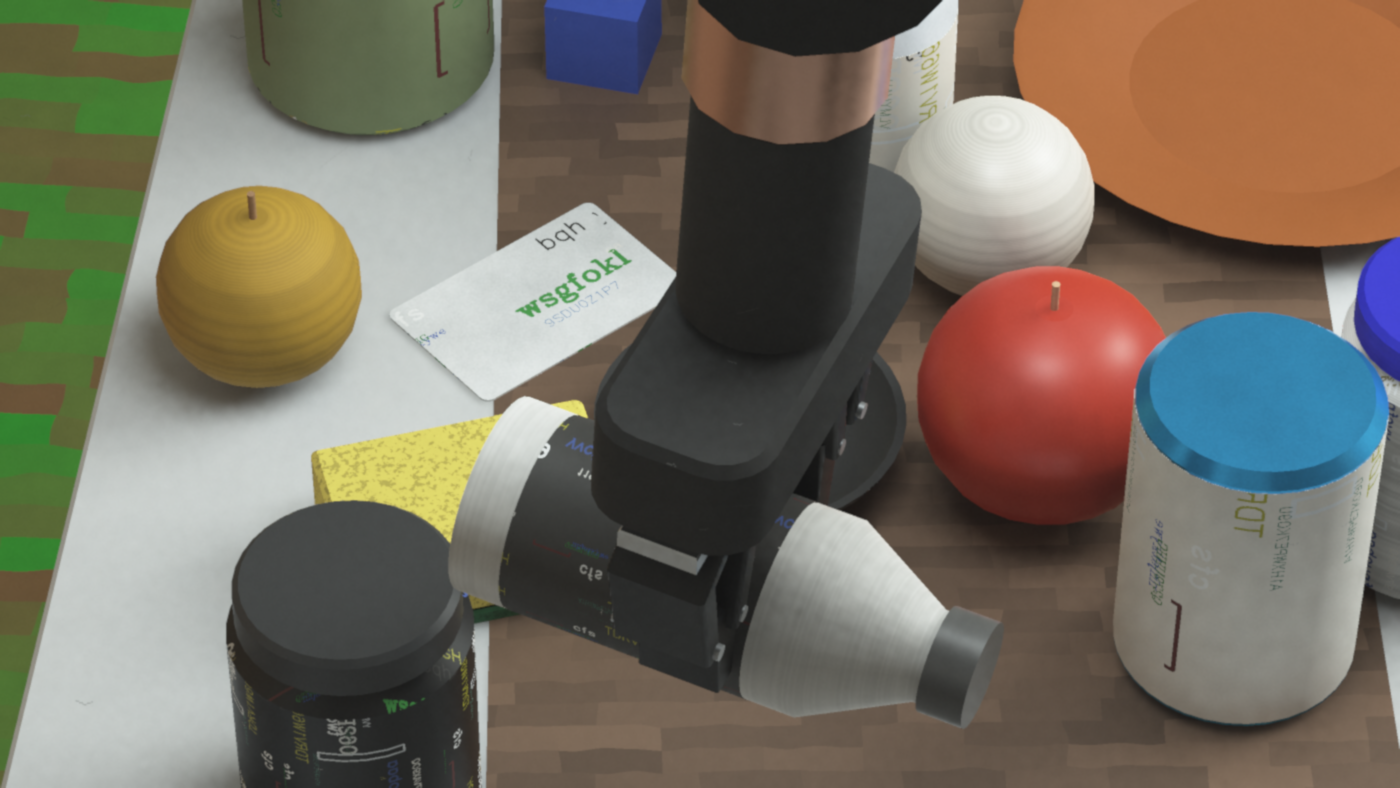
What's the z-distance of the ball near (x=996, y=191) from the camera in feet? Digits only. 5.0
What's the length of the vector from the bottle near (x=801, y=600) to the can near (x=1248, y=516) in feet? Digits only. 0.6
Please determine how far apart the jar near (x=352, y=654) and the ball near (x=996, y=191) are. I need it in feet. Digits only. 1.0
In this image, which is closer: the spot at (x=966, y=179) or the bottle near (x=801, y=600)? bottle near (x=801, y=600)
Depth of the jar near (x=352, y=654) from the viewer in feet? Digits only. 4.3
